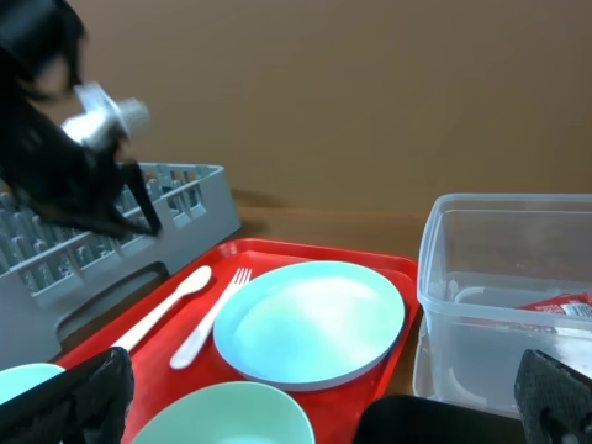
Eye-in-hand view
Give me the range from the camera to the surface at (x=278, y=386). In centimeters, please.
32.4cm
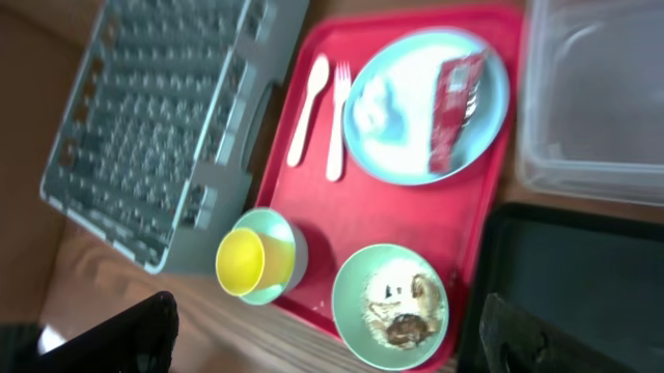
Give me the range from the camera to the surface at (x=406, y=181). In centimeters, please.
37.8cm
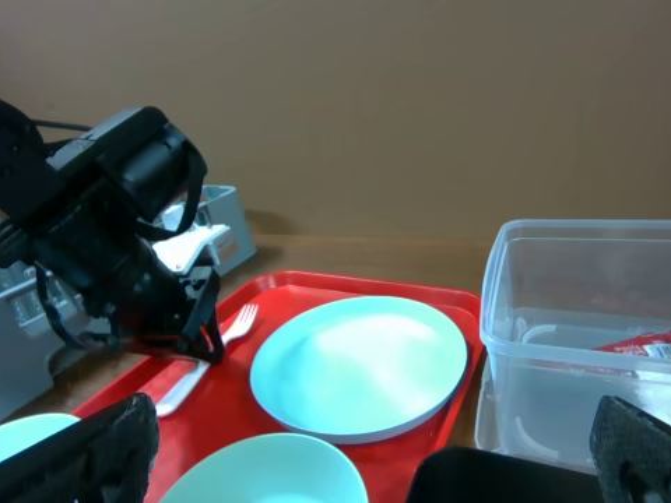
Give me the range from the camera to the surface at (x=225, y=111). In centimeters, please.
68.4cm
